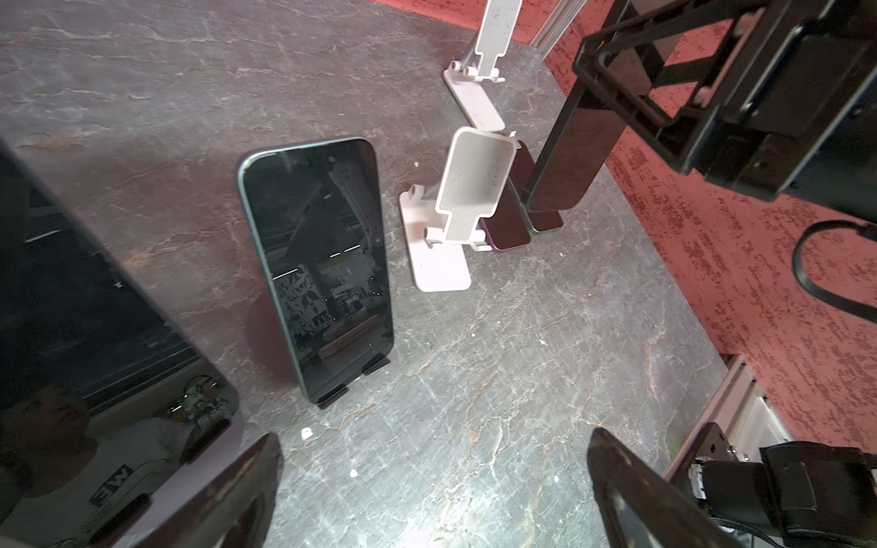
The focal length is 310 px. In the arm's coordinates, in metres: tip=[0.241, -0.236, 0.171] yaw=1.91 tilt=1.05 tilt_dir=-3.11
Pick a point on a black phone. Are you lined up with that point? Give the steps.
Black phone: at (309, 189)
Going straight down, the gripper lands at: (332, 449)
Error right in the image ≈ -0.052 m
Error up in the image ≈ 0.102 m
Image right, in the arm's axes = (cos(yaw), sin(yaw)) = (cos(1.91), sin(1.91)) = (-0.333, 0.943)
Image up, in the arm's axes = (-sin(yaw), cos(yaw)) = (-0.943, -0.333)
Move = error right * image right + error up * image up = -0.052 * (-0.333, 0.943) + 0.102 * (-0.943, -0.333) = (-0.079, -0.083) m
New position = tip + move = (0.241, -0.236) + (-0.079, -0.083) = (0.162, -0.319) m
Length of the move = sqrt((-0.079)^2 + (-0.083)^2) = 0.115 m
Lined up (within 0.02 m)? 0.115 >= 0.02, so no
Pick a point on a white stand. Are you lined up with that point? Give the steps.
White stand: at (482, 147)
Going straight down, the gripper lands at: (332, 449)
Error right in the image ≈ 0.066 m
Error up in the image ≈ 0.202 m
Image right, in the arm's axes = (cos(yaw), sin(yaw)) = (cos(1.91), sin(1.91)) = (-0.333, 0.943)
Image up, in the arm's axes = (-sin(yaw), cos(yaw)) = (-0.943, -0.333)
Move = error right * image right + error up * image up = 0.066 * (-0.333, 0.943) + 0.202 * (-0.943, -0.333) = (-0.212, -0.005) m
New position = tip + move = (0.241, -0.236) + (-0.212, -0.005) = (0.029, -0.241) m
Length of the move = sqrt((-0.212)^2 + (-0.005)^2) = 0.212 m
Lined up (within 0.02 m)? 0.212 >= 0.02, so no
